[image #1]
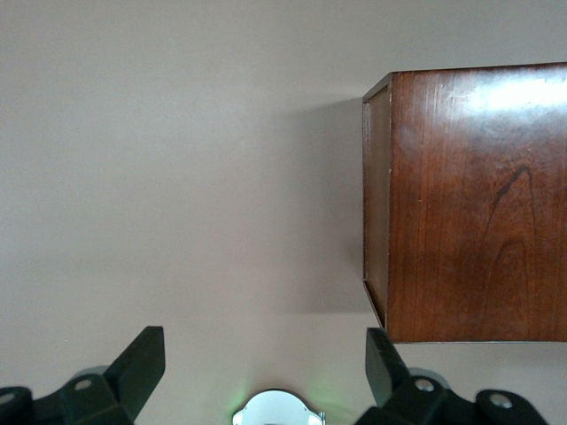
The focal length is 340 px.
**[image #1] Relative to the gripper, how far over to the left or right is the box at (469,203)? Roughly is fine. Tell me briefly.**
Just about 232mm right.

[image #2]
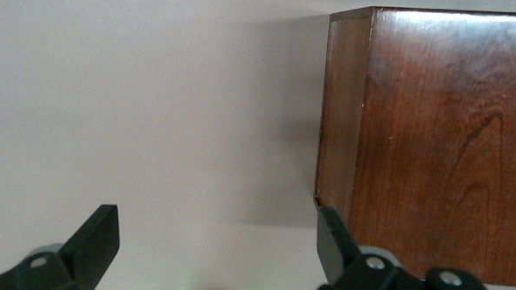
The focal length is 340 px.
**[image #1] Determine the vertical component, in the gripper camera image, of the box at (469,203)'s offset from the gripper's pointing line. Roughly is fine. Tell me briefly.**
56mm up.

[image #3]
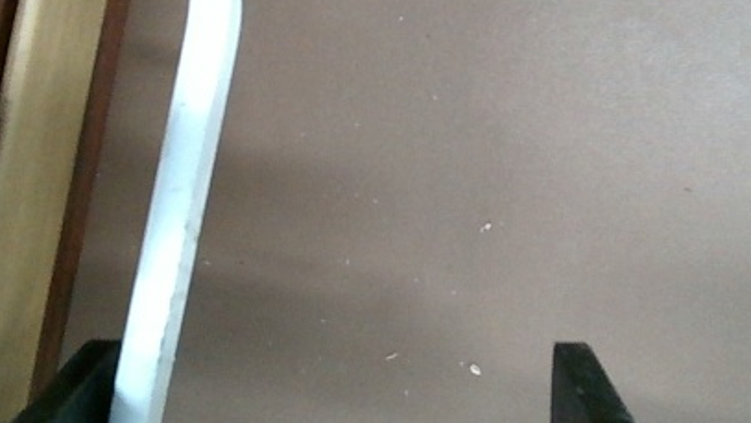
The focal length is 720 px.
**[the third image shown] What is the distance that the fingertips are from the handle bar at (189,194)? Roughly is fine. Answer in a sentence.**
The handle bar at (189,194) is 64mm away.

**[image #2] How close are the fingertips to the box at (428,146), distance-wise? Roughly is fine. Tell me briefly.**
approx 340mm

